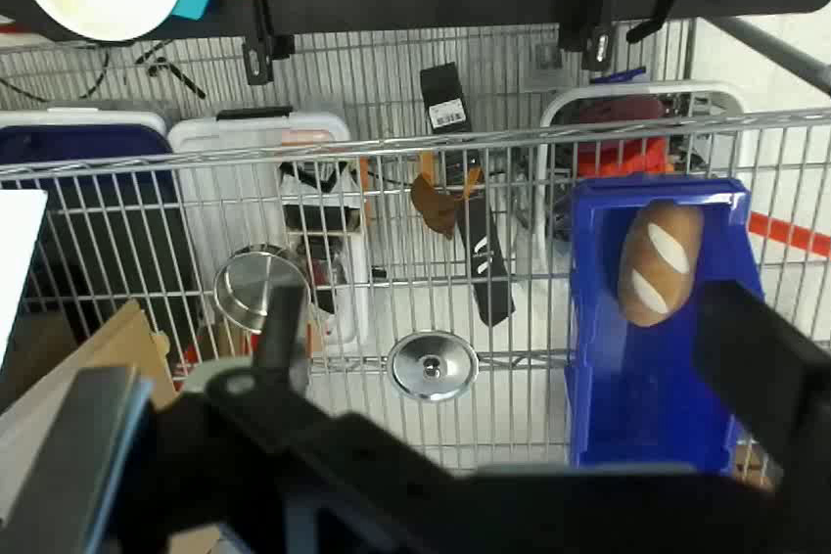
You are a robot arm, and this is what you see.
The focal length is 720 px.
Which side of the image, left or right, is farther from the bread loaf at (665,232)?
Options: right | left
left
If this image were a map with north pointing up, which of the steel lid at (435,362) or the bread loaf at (665,232) would lie further north?
Options: the steel lid | the bread loaf
the bread loaf
For an observer opposite the camera and looking at it, does the bread loaf at (665,232) appear to the right of the steel lid at (435,362)?
Options: no | yes
no
